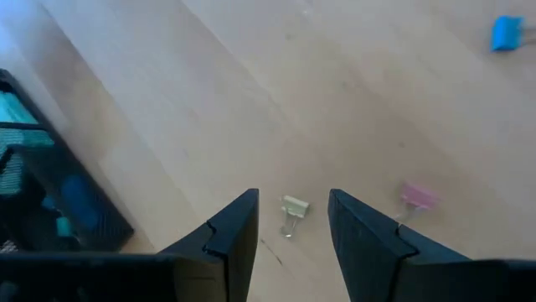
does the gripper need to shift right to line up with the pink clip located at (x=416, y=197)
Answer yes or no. yes
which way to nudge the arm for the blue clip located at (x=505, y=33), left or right I'd say right.
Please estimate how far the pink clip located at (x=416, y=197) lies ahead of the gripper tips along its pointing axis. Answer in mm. The pink clip located at (x=416, y=197): 34 mm.
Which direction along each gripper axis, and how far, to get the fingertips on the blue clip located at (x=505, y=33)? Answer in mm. The gripper should go 105 mm to the right, 66 mm up and 48 mm forward.
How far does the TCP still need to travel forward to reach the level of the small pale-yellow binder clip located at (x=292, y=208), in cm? It's 5.1 cm.
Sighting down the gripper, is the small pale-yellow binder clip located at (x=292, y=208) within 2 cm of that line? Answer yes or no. no
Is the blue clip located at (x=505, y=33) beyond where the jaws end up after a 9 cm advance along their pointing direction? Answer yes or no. no
